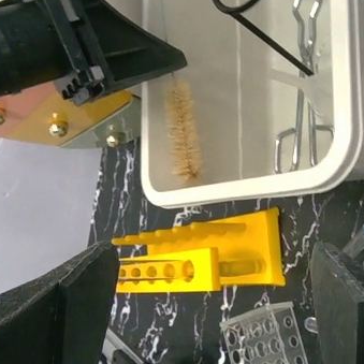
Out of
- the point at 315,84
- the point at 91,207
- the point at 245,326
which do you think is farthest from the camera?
the point at 91,207

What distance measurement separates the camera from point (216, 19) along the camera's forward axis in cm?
46.4

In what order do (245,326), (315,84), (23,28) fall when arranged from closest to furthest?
(23,28) → (315,84) → (245,326)

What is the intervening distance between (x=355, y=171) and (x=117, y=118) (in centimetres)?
36.9

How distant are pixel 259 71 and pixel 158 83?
12.2 cm

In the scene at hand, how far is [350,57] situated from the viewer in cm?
24.6

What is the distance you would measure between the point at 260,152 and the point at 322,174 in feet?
0.705

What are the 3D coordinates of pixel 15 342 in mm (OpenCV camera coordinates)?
(-28, 28, 83)

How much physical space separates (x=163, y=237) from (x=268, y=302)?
15.4cm

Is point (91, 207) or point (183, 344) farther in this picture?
point (91, 207)

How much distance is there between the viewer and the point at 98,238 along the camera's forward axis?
79.7cm

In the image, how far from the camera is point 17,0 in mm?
347

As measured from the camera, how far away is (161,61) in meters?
0.384

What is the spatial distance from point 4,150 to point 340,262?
74.2 centimetres

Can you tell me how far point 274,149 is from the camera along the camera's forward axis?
47.1 centimetres

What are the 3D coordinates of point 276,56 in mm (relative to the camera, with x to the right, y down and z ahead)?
(100, -131, 483)

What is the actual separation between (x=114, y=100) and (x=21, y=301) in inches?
18.16

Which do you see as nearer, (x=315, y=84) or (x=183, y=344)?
(x=315, y=84)

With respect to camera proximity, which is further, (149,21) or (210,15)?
(210,15)

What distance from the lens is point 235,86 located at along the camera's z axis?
46.8 centimetres

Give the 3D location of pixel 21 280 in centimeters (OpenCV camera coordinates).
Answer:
(-27.7, 17.4, 84.5)

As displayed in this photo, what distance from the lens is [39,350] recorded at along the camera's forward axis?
0.300 ft

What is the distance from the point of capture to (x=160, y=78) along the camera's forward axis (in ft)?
1.378
